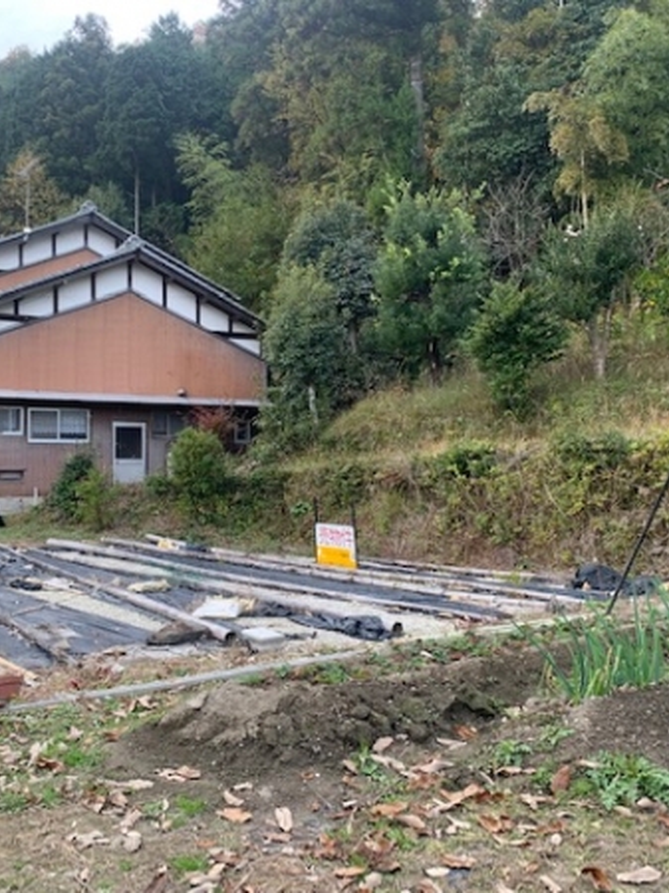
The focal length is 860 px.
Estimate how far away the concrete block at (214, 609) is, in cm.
689.8
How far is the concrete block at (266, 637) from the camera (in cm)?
571.3
